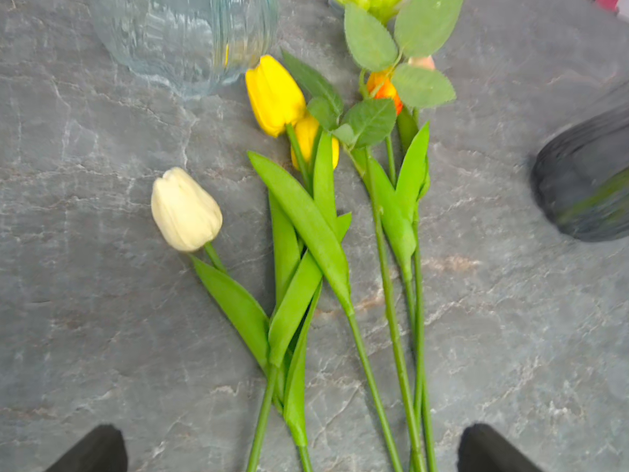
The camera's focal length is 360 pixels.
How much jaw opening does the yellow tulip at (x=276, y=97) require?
1.2 inches

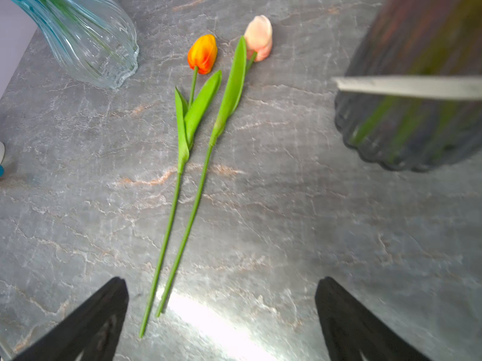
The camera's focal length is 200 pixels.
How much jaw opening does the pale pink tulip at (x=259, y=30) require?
1.2 inches

